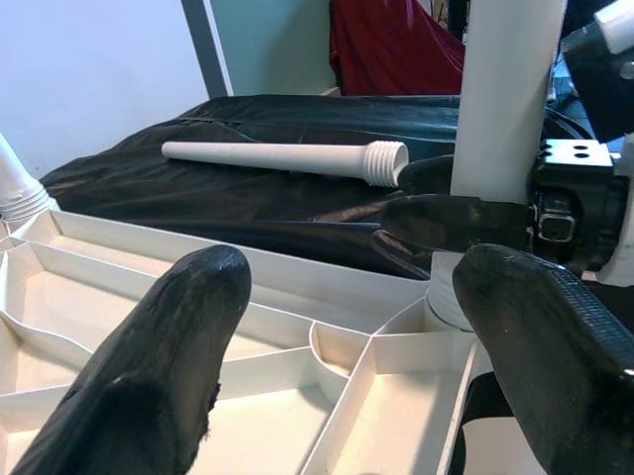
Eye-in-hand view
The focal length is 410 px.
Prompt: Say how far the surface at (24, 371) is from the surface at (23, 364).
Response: 0.8 cm

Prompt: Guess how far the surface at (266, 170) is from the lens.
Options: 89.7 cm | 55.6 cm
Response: 55.6 cm

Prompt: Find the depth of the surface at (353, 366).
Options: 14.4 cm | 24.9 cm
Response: 24.9 cm

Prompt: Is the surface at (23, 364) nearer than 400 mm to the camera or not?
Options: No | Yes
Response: Yes

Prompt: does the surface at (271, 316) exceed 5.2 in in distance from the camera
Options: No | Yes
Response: Yes

